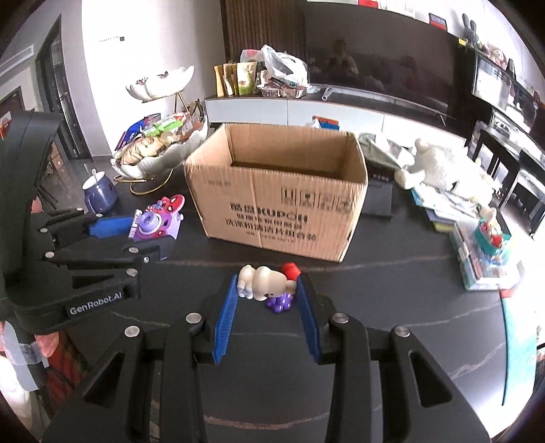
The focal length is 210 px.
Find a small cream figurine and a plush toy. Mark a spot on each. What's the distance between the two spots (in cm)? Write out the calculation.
Small cream figurine: pixel (260, 283), depth ≈ 11.4 cm
Plush toy: pixel (443, 168), depth ≈ 33.5 cm
Gap across the image ≈ 43.1 cm
Depth gap = 33.5 − 11.4 = 22.1 cm
Distance = √(gap across the image² + depth gap²) = √(43.1² + 22.1²) = 48.4 cm
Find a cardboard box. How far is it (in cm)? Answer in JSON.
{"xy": [269, 186], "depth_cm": 23.8}
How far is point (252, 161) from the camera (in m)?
0.370
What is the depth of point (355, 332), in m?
0.062
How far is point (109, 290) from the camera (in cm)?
8.1
